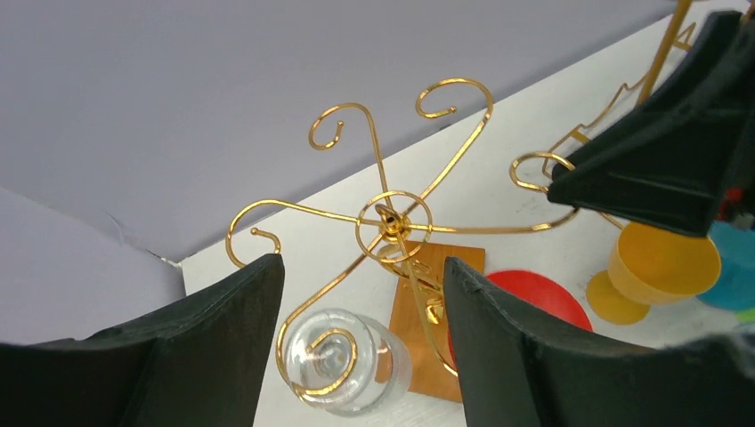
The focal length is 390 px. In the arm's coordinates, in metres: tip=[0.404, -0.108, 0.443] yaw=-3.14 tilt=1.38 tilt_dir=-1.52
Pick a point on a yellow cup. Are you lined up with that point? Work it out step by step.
Yellow cup: at (664, 264)
Spot straight below the gripper: (452, 377)
Error right in the picture ≈ 0.239 m
Error up in the picture ≈ 0.096 m
Picture right, in the arm's axes = (cos(yaw), sin(yaw)) = (cos(-3.14), sin(-3.14)) = (-1.000, -0.002)
Picture up, in the arm's axes = (-sin(yaw), cos(yaw)) = (0.002, -1.000)
Move = error right × picture right + error up × picture up = 0.239 × (-1.000, -0.002) + 0.096 × (0.002, -1.000) = (-0.239, -0.096) m
Goal = tip + move = (0.404, -0.108) + (-0.239, -0.096) = (0.165, -0.204) m
Length of the move = √((-0.239)² + (-0.096)²) = 0.258 m
Lined up (within 0.02 m)? 0.258 ≥ 0.02, so no
